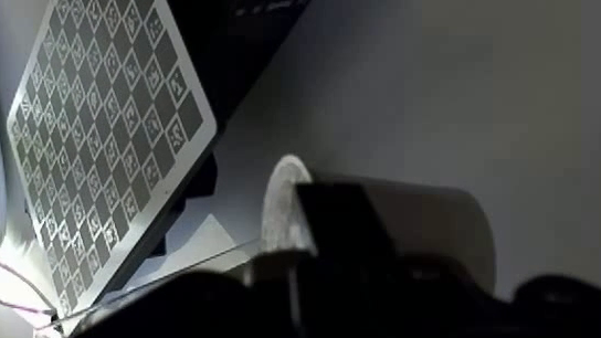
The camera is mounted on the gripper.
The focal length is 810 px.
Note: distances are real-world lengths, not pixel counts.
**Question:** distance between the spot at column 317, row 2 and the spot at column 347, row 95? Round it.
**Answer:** The distance from the spot at column 317, row 2 to the spot at column 347, row 95 is 0.06 metres.

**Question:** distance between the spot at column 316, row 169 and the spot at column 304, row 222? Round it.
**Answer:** The distance from the spot at column 316, row 169 to the spot at column 304, row 222 is 0.36 metres.

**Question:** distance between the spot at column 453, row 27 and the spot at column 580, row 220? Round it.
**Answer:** The distance from the spot at column 453, row 27 to the spot at column 580, row 220 is 0.11 metres.

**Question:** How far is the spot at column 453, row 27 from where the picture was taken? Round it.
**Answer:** Looking through the camera, the spot at column 453, row 27 is about 0.41 metres away.

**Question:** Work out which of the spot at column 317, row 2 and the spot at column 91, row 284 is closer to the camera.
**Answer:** Between the spot at column 317, row 2 and the spot at column 91, row 284, the one closer to the camera is the spot at column 317, row 2.

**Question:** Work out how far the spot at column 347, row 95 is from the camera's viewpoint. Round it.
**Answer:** Looking through the camera, the spot at column 347, row 95 is about 0.48 metres away.

